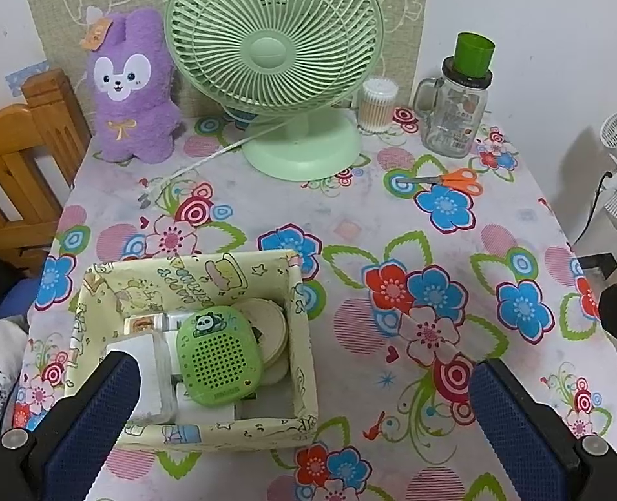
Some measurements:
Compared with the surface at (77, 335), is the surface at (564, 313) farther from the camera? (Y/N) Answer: Y.
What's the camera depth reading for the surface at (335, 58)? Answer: Roughly 34.3 cm.
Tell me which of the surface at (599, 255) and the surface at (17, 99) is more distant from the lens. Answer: The surface at (599, 255).
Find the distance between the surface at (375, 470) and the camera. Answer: Roughly 32.0 cm.
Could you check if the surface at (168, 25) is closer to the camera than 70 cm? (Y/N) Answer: Y.
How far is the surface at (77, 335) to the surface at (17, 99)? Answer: Roughly 50.5 cm.
